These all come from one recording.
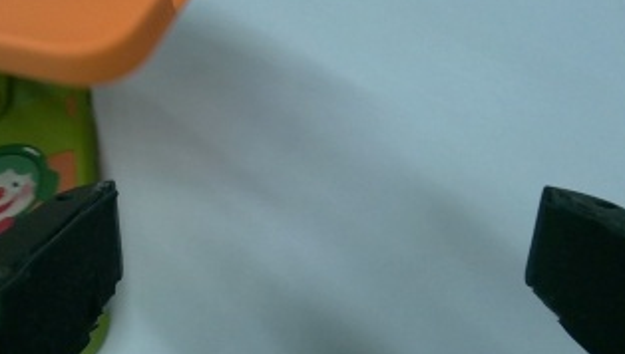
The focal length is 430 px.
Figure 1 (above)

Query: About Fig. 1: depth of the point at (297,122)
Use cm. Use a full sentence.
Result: From the lens, the point at (297,122) is about 20 cm away.
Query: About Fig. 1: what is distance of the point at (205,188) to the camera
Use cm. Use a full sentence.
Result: From where the picture was taken, the point at (205,188) is about 18 cm away.
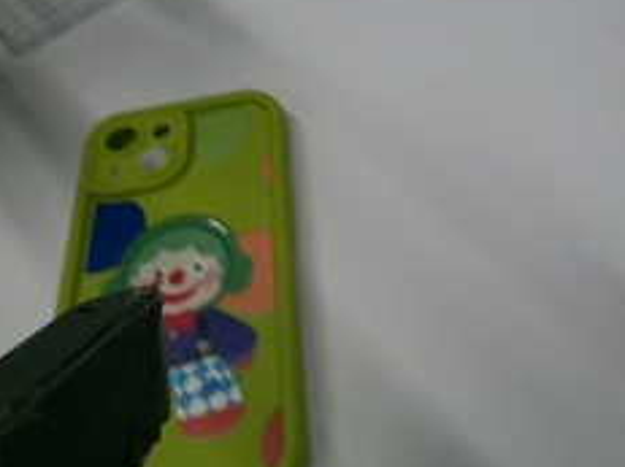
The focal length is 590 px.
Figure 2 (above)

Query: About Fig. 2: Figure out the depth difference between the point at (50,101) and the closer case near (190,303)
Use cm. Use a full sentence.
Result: From the viewpoint, the point at (50,101) is farther than the case near (190,303) by approximately 9 cm.
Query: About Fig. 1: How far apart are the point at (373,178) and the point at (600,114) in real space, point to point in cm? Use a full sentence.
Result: The segment joining the point at (373,178) and the point at (600,114) has a length of 10 cm.
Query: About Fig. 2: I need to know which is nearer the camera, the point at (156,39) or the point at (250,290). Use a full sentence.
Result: Comparing how far the point at (156,39) and the point at (250,290) are from the camera, the nearer is the point at (250,290).
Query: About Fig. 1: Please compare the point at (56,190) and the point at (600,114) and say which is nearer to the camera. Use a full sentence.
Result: Comparing the point at (56,190) with the point at (600,114), the nearer to the camera is the point at (56,190).
